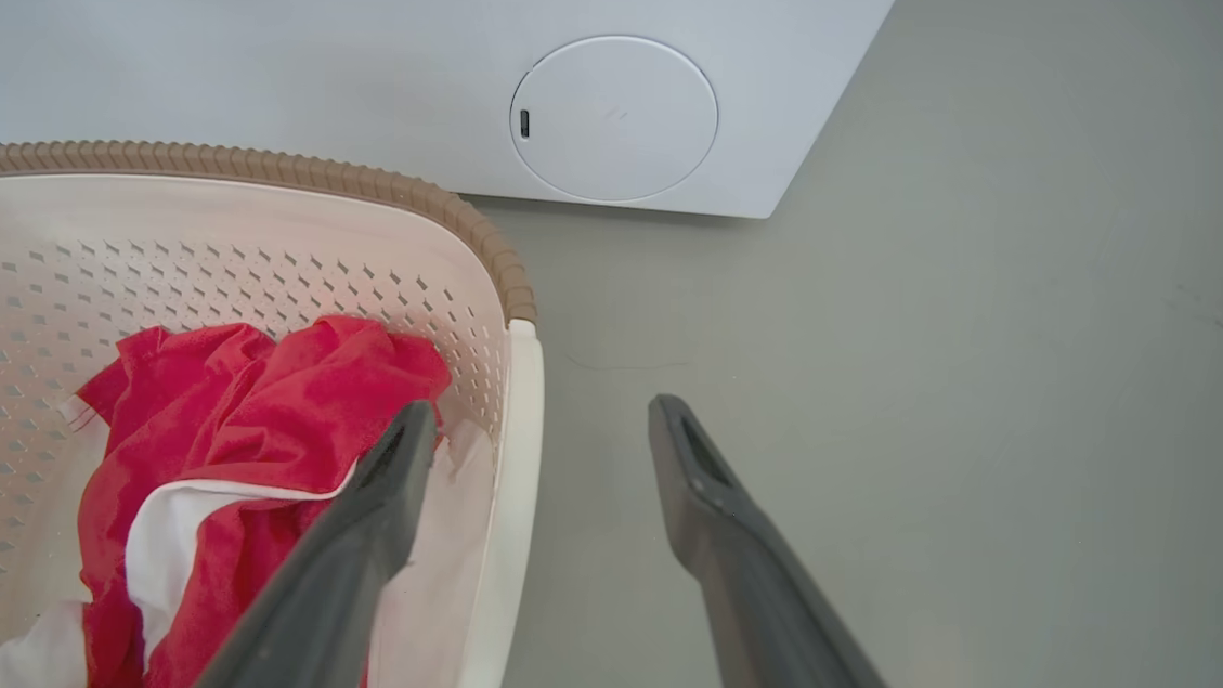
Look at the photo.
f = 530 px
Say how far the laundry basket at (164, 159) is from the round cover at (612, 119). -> 23.4 centimeters.
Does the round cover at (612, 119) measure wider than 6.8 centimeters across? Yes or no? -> Yes.
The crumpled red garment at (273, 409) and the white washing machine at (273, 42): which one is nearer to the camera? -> The crumpled red garment.
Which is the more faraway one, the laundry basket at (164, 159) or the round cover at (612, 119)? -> The round cover.
